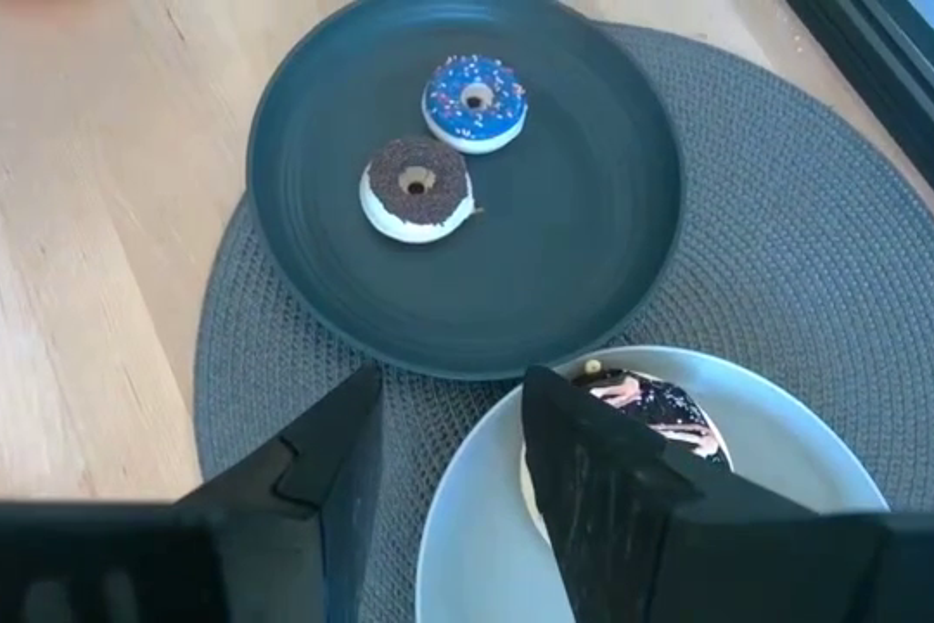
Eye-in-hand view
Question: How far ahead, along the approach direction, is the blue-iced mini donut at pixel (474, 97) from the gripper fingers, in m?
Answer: That'd be 0.19 metres.

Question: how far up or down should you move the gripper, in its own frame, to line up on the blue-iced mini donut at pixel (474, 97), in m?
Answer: You'd move 0.06 metres up.

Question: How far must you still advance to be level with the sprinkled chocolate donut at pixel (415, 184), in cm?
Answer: Close to 16 centimetres.

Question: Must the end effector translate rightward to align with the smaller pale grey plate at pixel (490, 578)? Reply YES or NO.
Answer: YES

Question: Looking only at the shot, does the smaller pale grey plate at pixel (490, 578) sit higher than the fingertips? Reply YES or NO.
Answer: NO.

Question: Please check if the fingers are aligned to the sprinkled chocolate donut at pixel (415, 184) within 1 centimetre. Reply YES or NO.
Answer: NO

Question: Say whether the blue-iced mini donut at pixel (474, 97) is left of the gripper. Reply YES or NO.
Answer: NO

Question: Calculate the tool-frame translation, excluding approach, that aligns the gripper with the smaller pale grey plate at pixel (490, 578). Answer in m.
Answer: Move 0.03 metres right and 0.13 metres down.

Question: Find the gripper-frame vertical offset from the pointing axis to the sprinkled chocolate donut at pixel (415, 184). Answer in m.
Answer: The gripper should go 0.02 metres up.

